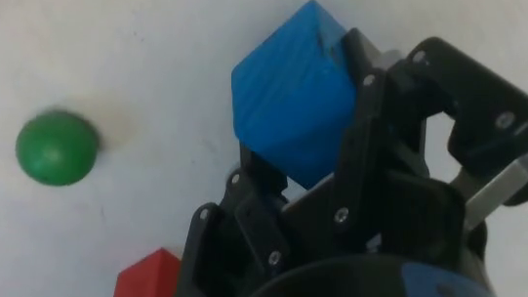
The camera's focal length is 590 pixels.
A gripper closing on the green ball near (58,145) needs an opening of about 4.5 cm.
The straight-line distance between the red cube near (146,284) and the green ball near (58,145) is 13.7 cm.
